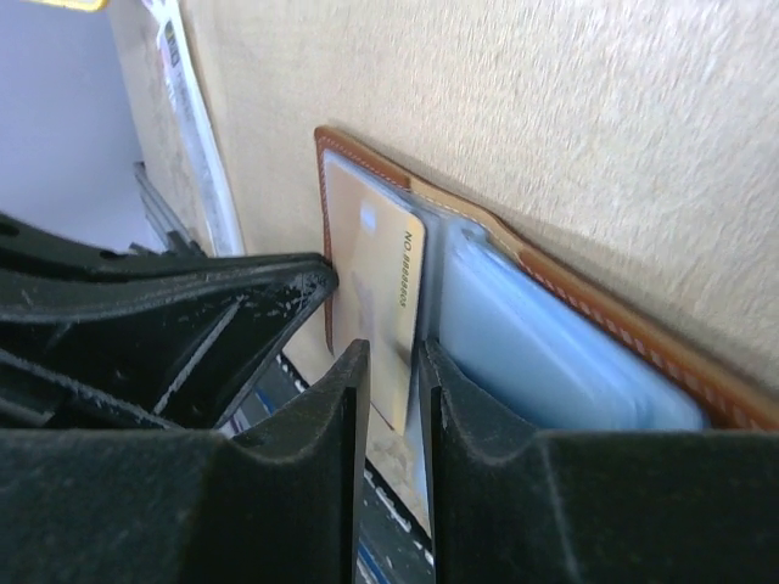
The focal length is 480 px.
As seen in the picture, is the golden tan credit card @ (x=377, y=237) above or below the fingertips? above
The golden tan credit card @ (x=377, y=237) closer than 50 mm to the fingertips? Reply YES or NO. YES
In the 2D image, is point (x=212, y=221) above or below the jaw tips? above
